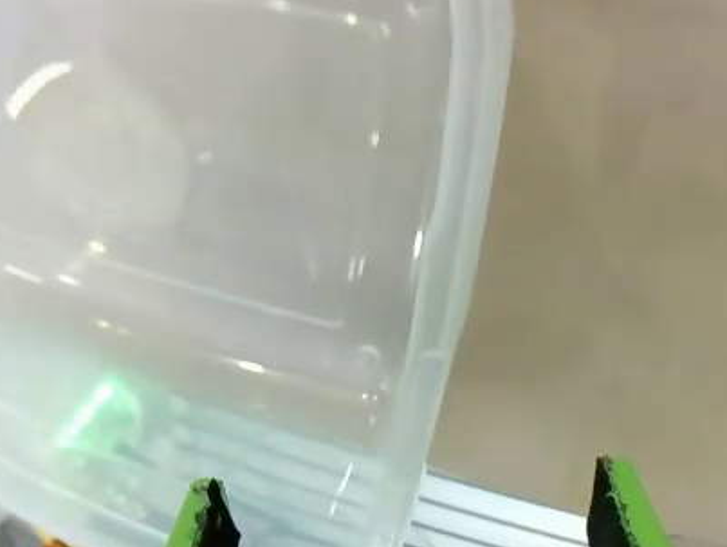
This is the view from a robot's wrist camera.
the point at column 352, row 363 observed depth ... 25.2 cm
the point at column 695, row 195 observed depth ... 18.1 cm
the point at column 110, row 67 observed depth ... 23.1 cm
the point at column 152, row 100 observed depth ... 23.1 cm
